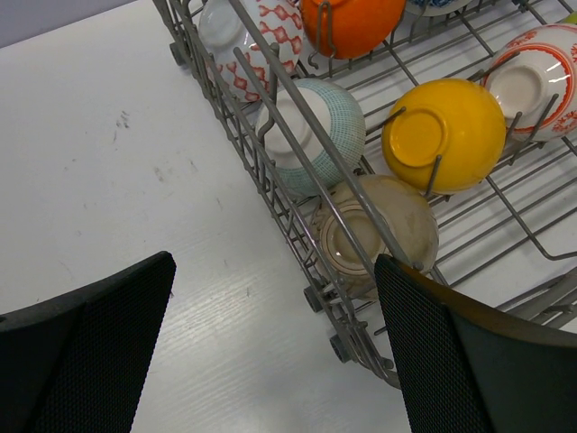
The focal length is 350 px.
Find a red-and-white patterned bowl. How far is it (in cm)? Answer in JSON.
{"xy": [526, 83], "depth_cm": 32.4}
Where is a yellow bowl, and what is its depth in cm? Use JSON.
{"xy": [452, 119], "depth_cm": 29.2}
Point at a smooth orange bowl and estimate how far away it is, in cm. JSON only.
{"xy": [363, 23], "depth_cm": 34.7}
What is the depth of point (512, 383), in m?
0.06
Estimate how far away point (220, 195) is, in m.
0.39
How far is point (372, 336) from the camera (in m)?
0.35
